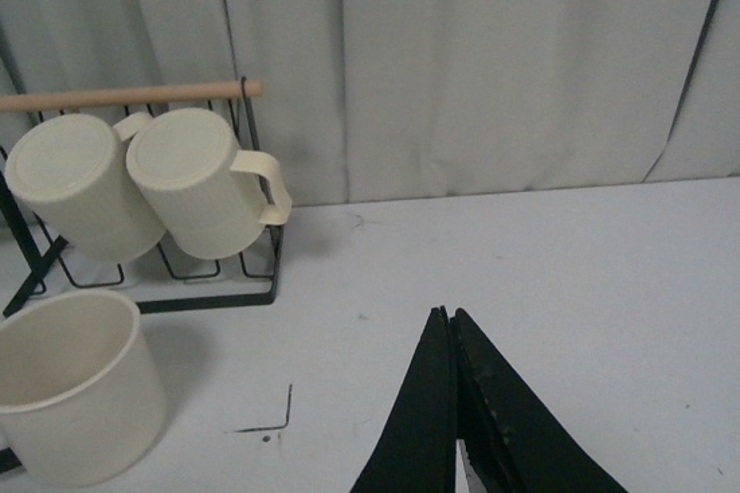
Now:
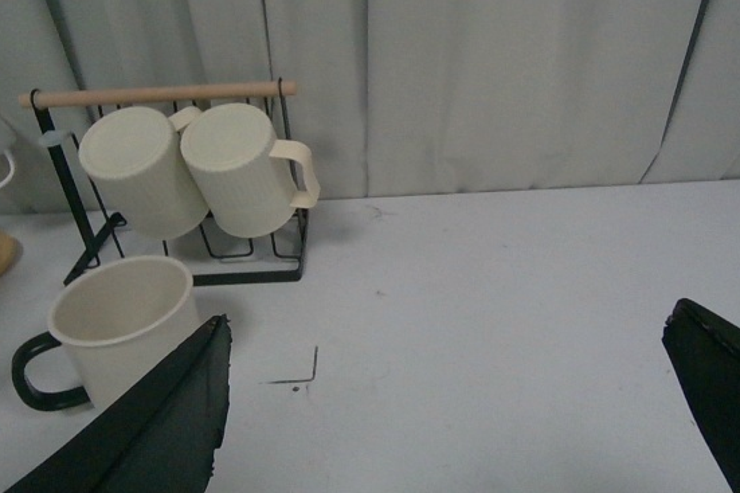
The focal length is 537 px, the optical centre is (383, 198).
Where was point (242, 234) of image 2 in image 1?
[204, 256]
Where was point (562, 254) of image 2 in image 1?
[562, 266]
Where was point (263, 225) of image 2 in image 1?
[228, 245]
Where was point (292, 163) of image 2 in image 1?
[258, 176]
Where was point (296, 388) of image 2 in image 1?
[266, 438]
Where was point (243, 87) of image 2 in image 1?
[202, 89]
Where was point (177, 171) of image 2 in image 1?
[124, 188]
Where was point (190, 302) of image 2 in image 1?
[139, 345]
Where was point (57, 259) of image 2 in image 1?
[0, 283]
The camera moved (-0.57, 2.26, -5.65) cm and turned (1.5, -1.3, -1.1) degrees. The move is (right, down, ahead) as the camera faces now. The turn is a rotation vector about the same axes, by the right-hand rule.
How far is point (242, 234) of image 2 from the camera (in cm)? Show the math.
Same point in image 1: (204, 256)
Lens distortion: small
Without the rotation = (204, 256) rotated by (-1.5, 1.3, 1.1) degrees = (216, 266)
Disparity in y = 266 - 234 = 32 px
Pixels from centre = 266 - 198 = 68 px
Depth = (focal length × move down - pixels from centre × move ahead) / disparity = (537 × 2.26 - 68 × (-5.65)) / 32 = (1213.62 - (-384.2)) / 32 = 1597.82 / 32 = 49.9 cm
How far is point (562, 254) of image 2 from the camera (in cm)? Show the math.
Same point in image 1: (562, 266)
Lens distortion: small
Without the rotation = (562, 266) rotated by (-1.5, 1.3, 1.1) degrees = (575, 285)
Disparity in y = 285 - 254 = 31 px
Pixels from centre = 285 - 198 = 87 px
Depth = (focal length × move down - pixels from centre × move ahead) / disparity = (537 × 2.26 - 87 × (-5.65)) / 31 = (1213.62 - (-491.55)) / 31 = 1705.17 / 31 = 55.0 cm
